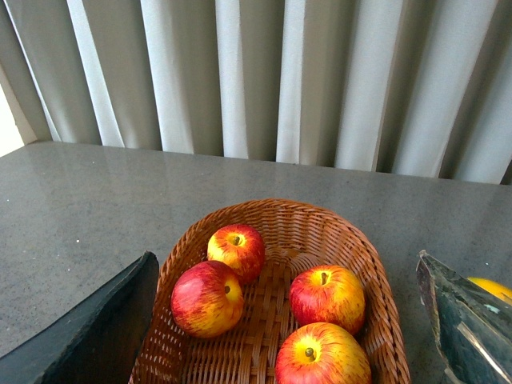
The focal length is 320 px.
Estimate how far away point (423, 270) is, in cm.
9.5
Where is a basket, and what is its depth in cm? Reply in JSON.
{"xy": [305, 236], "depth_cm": 44.4}
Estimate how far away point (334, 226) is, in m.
0.41
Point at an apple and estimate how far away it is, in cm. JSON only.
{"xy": [206, 299], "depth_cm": 29.0}
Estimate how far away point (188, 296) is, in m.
0.29
